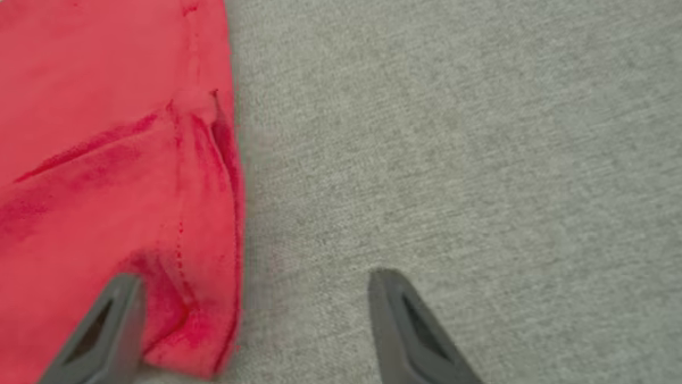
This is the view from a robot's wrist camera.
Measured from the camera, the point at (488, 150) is 159 millimetres away.
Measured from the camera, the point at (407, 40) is 196 millimetres away.
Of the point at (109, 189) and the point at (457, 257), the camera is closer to the point at (457, 257).
